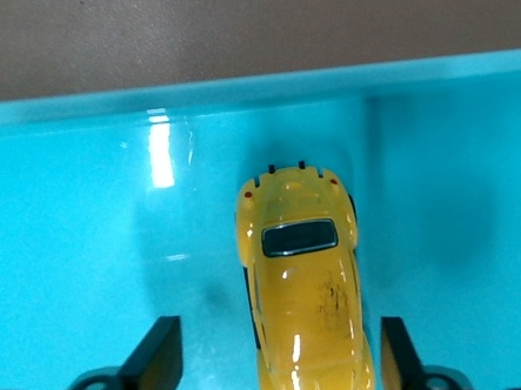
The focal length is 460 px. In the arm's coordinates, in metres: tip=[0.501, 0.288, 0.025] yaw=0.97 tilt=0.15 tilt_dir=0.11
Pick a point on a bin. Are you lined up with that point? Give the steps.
Bin: pixel (72, 262)
Going straight down, the gripper lands at: (280, 334)
Error right in the image ≈ -0.080 m
Error up in the image ≈ 0.021 m
Image right, in the arm's axes = (cos(yaw), sin(yaw)) = (cos(0.97), sin(0.97)) = (0.565, 0.825)
Image up, in the arm's axes = (-sin(yaw), cos(yaw)) = (-0.825, 0.565)
Move = error right · image right + error up · image up = -0.080 · (0.565, 0.825) + 0.021 · (-0.825, 0.565) = (-0.063, -0.054) m
Goal = tip + move = (0.501, 0.288) + (-0.063, -0.054) = (0.438, 0.234) m
Length of the move = √((-0.063)² + (-0.054)²) = 0.083 m
Lined up (within 0.02 m)? 0.083 ≥ 0.02, so no
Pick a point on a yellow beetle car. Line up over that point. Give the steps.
Yellow beetle car: pixel (304, 296)
Going straight down, the gripper lands at: (280, 334)
Error right in the image ≈ 0.007 m
Error up in the image ≈ 0.023 m
Image right, in the arm's axes = (cos(yaw), sin(yaw)) = (cos(0.97), sin(0.97)) = (0.565, 0.825)
Image up, in the arm's axes = (-sin(yaw), cos(yaw)) = (-0.825, 0.565)
Move = error right · image right + error up · image up = 0.007 · (0.565, 0.825) + 0.023 · (-0.825, 0.565) = (-0.015, 0.019) m
Goal = tip + move = (0.501, 0.288) + (-0.015, 0.019) = (0.486, 0.307) m
Length of the move = √((-0.015)² + 0.019²) = 0.024 m
Already lined up (within 0.02 m)? 0.024 ≥ 0.02, so no
